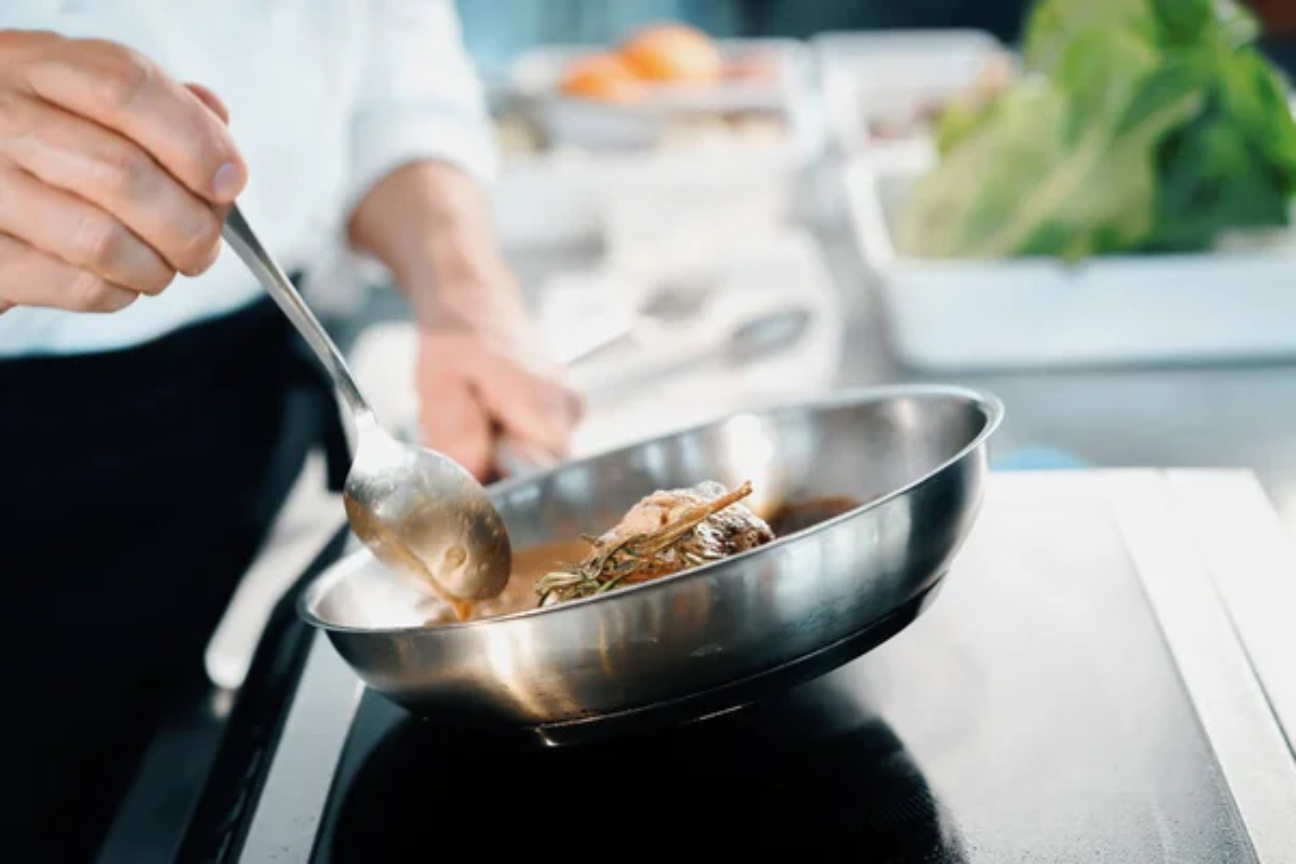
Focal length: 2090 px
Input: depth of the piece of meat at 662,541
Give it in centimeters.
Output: ~77 centimeters
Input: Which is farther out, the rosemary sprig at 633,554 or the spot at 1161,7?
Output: the spot at 1161,7
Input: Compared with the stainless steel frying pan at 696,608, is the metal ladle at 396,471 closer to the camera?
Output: nope
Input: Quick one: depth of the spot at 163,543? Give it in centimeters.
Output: ~115 centimeters
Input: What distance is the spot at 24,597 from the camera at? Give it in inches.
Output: ~43 inches
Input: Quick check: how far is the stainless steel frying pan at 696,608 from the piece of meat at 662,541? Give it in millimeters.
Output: ~62 millimeters
